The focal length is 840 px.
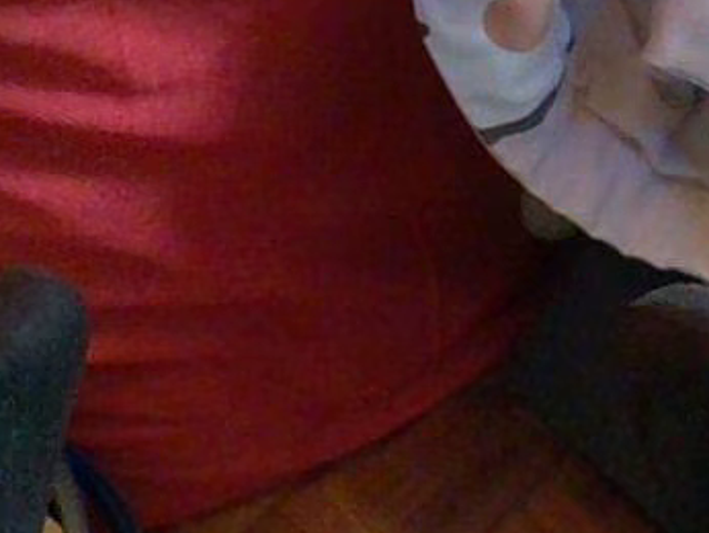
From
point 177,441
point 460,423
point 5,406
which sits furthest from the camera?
point 460,423

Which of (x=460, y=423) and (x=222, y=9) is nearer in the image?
(x=222, y=9)

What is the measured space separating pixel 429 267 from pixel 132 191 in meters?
0.17

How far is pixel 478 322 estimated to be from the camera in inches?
17.60

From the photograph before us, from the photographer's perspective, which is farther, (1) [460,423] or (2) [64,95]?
(1) [460,423]

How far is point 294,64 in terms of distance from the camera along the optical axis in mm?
244

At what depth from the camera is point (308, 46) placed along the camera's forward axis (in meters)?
0.24

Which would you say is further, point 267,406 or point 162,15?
point 267,406

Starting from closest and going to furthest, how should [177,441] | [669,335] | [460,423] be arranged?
[669,335] → [177,441] → [460,423]

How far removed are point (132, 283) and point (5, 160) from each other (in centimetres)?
7.7

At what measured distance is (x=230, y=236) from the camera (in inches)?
11.46

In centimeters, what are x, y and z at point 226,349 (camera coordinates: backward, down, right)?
(-34.3, 3.4, -5.5)

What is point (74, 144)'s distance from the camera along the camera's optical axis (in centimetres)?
22.3

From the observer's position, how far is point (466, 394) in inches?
20.05

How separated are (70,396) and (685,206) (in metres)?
0.23

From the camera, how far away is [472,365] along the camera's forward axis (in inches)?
18.78

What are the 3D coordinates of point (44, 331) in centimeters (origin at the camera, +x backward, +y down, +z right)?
(-8.2, 0.7, -3.2)

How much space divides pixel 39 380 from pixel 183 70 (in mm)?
156

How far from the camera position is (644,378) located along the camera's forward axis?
9.9cm

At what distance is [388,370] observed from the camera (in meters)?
0.43

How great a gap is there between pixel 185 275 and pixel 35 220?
0.214 feet

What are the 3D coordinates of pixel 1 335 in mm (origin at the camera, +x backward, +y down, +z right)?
(-76, 6, -34)

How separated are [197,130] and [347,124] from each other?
0.06m
